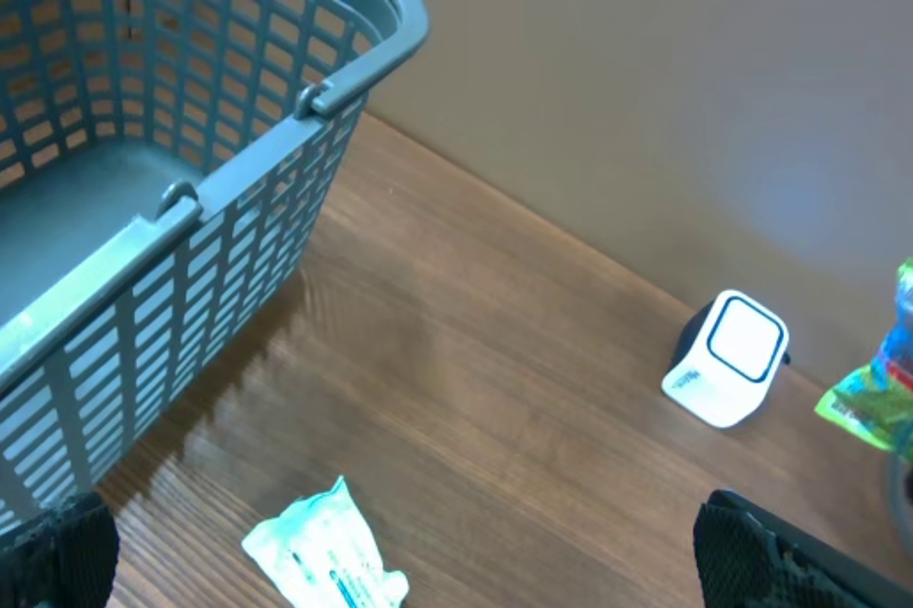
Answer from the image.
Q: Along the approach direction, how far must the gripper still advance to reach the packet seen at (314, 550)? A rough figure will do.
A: 22 cm
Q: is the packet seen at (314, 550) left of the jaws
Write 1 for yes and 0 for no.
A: 1
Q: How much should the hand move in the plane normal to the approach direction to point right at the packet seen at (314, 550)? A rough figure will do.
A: left 7 cm; down 25 cm
